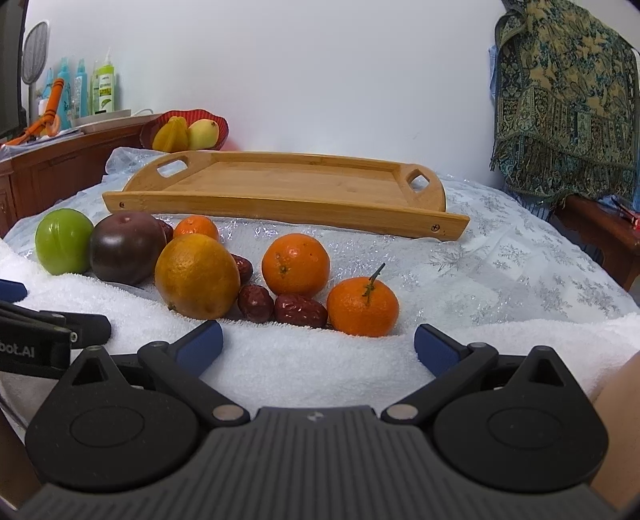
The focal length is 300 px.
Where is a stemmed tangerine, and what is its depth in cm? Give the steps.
Location: (363, 306)
Edge pixels: (329, 319), (395, 295)
Apparent size = √((395 - 329)² + (319 - 295)²) = 70 px
Actual size ≈ 3.7 cm
Distance from the camera = focal length · actual size / apparent size = 300 · 3.7 / 70 = 15.9 cm
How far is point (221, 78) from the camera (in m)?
0.679
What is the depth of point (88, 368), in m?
0.066
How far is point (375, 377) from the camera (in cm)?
12.2
